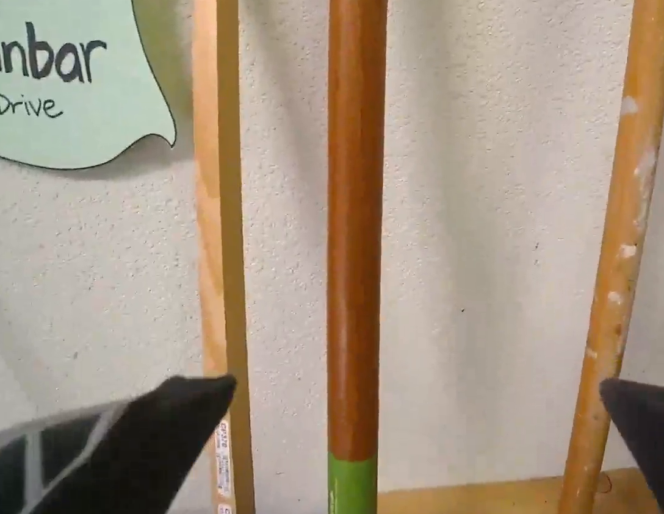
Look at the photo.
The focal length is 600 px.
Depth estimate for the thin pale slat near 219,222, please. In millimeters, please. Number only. 347
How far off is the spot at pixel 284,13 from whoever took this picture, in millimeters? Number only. 375
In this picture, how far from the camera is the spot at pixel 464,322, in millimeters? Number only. 514
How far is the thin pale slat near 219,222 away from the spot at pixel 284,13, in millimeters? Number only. 142
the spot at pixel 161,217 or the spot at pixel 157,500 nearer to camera spot at pixel 157,500
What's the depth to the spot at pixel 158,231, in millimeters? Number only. 470
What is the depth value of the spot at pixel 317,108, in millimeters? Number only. 409
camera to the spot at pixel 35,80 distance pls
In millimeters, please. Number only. 395
